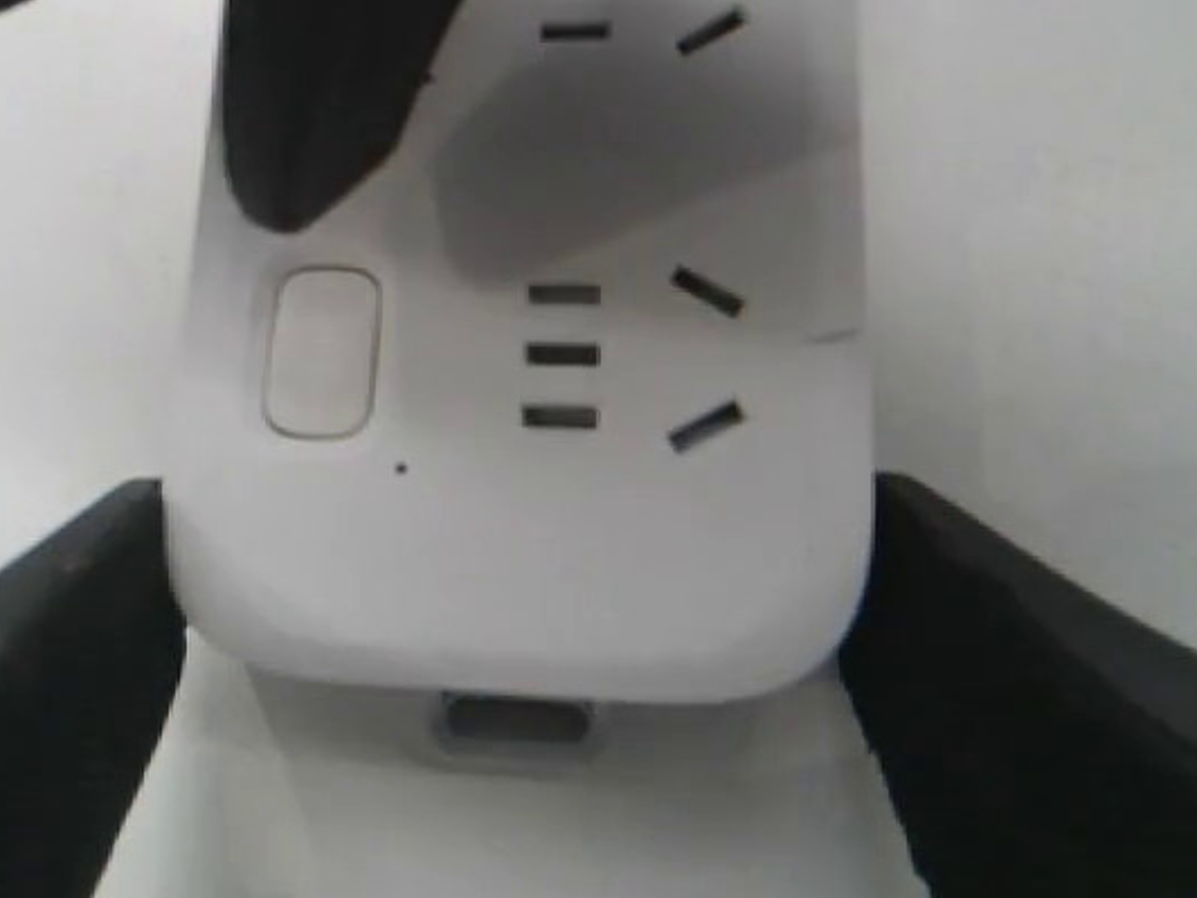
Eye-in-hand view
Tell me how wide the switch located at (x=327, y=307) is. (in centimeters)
1.1 cm
